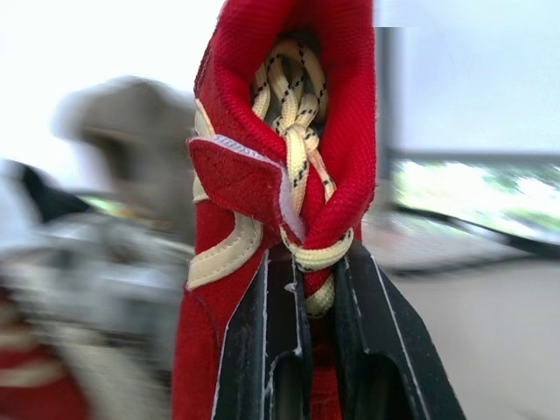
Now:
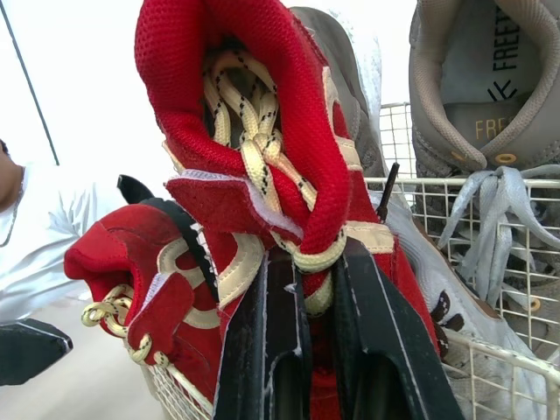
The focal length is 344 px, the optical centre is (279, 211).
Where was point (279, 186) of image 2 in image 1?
moved
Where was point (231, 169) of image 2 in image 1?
moved
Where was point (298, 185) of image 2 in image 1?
moved
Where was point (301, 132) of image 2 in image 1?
moved
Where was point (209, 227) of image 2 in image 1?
on the gripper
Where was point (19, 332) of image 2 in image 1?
out of view
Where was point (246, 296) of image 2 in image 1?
on the gripper
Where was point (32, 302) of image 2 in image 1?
out of view
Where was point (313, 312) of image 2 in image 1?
on the gripper
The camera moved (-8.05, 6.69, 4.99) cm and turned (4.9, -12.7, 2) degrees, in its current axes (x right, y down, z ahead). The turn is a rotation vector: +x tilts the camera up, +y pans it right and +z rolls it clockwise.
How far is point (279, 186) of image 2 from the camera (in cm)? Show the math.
Match in image 1: it moved, so can't triangulate
Depth by eye: about 7.7 cm
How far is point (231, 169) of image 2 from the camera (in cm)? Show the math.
Match in image 1: it moved, so can't triangulate
Depth by eye: about 8.1 cm
